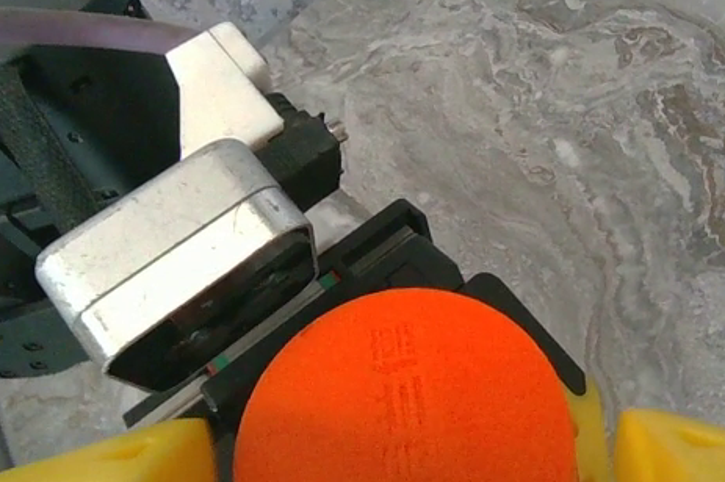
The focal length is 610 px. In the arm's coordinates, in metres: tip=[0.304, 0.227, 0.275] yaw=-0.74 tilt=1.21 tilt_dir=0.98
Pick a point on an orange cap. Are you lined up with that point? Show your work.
Orange cap: at (406, 453)
Going straight down, the gripper lands at: (413, 443)
Offset right in the image: about 0.003 m
Offset up in the image: about -0.006 m
Image right, in the arm's axes = (cos(yaw), sin(yaw)) = (cos(-0.74), sin(-0.74)) = (0.738, -0.674)
Image up, in the arm's axes = (-sin(yaw), cos(yaw)) = (0.674, 0.738)
Move = offset right * image right + offset up * image up = 0.003 * (0.738, -0.674) + (-0.006) * (0.674, 0.738) = (-0.002, -0.006) m
Target = tip + move = (0.304, 0.227) + (-0.002, -0.006) = (0.302, 0.221) m
Distance to move = sqrt((-0.002)^2 + (-0.006)^2) = 0.006 m
Lined up (within 0.02 m)? 0.006 < 0.02, so yes
